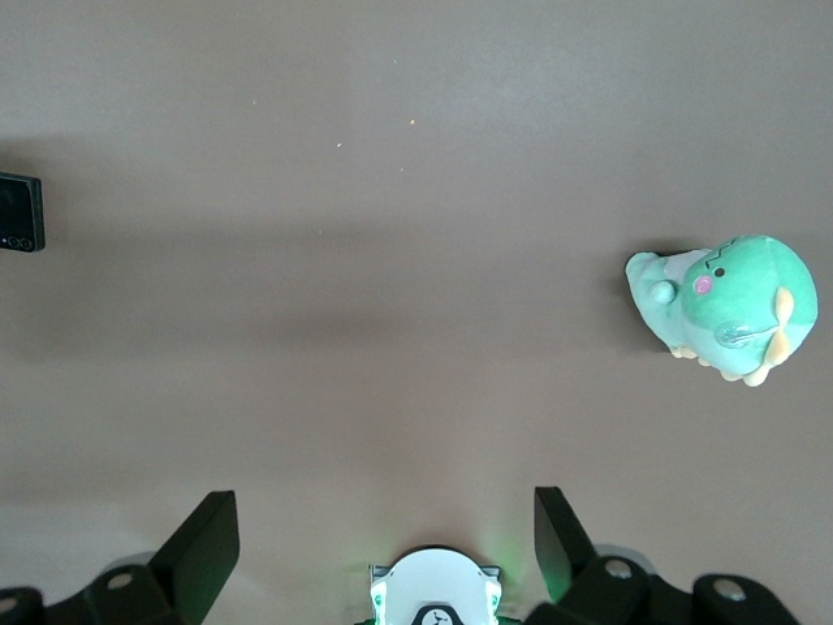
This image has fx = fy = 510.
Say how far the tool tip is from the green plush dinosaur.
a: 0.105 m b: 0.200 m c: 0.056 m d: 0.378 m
d
